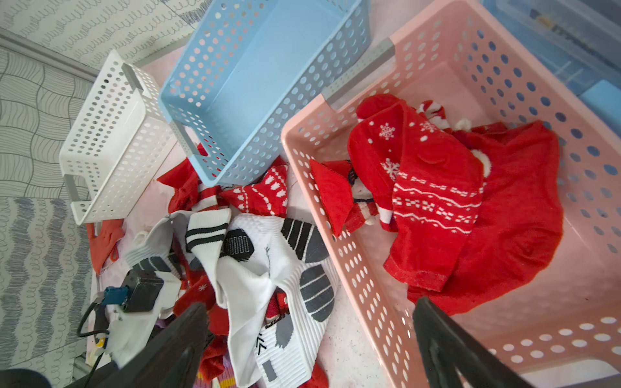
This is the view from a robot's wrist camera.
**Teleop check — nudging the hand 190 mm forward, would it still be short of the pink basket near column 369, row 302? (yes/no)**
no

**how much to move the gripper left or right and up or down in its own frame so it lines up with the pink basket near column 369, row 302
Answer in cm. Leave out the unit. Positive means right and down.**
[6.2, 10.8]

